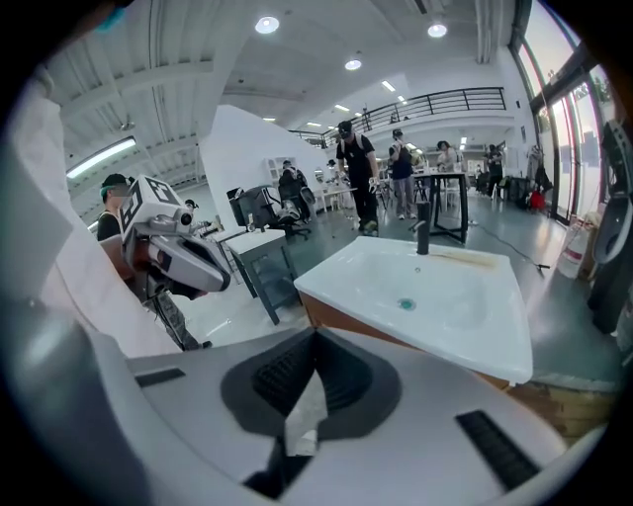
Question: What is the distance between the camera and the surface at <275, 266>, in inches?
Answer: About 57.3in.

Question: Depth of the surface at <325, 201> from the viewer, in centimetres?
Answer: About 494.6cm.

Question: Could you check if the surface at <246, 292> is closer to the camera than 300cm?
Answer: Yep.

